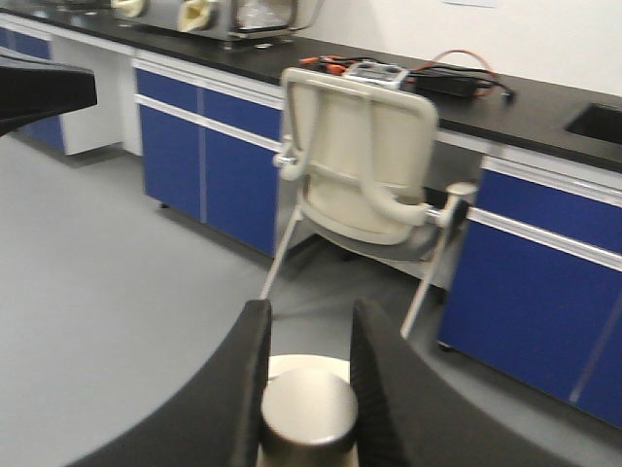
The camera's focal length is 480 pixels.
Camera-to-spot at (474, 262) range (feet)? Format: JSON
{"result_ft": 4.3}
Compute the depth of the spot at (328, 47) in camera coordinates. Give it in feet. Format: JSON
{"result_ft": 6.7}
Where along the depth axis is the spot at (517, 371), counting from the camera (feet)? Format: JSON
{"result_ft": 4.5}
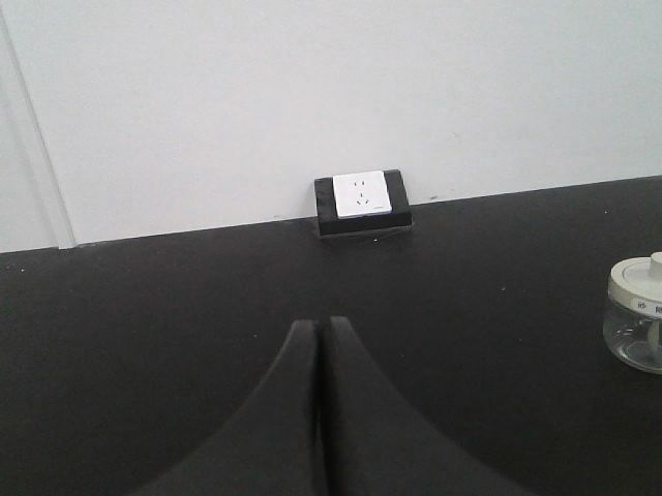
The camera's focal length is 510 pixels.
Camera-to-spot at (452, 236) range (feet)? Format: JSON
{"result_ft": 2.4}
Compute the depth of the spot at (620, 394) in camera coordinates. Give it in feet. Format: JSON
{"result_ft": 1.4}
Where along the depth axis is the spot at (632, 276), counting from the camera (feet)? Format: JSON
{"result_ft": 1.4}
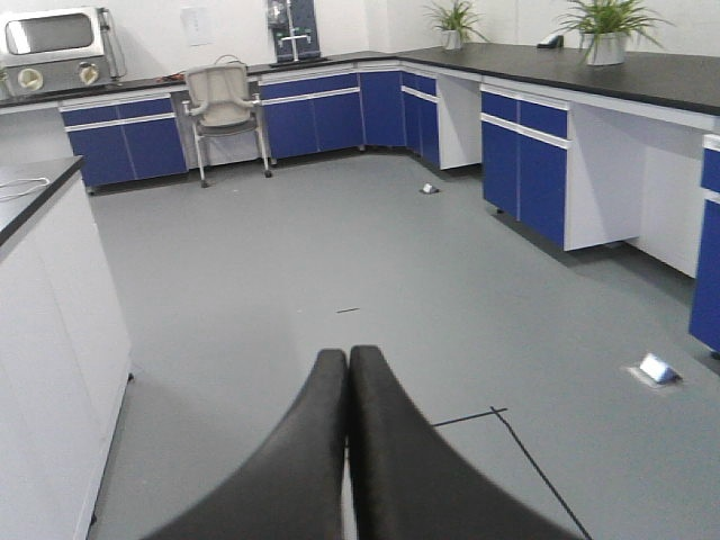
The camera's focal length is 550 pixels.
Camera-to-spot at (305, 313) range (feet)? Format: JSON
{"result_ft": 7.3}
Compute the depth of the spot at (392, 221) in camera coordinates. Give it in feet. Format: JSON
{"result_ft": 10.2}
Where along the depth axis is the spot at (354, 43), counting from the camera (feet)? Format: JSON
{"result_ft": 16.3}
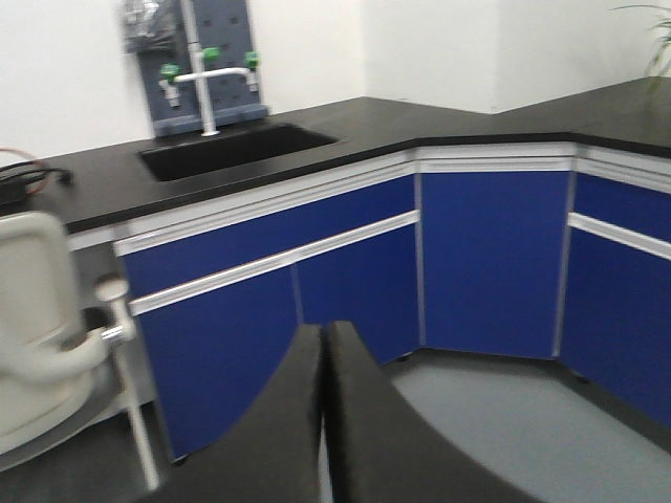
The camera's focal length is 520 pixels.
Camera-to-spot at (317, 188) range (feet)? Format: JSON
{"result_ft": 4.2}
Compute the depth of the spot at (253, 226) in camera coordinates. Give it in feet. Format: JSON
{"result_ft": 3.8}
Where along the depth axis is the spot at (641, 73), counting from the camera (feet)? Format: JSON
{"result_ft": 5.7}
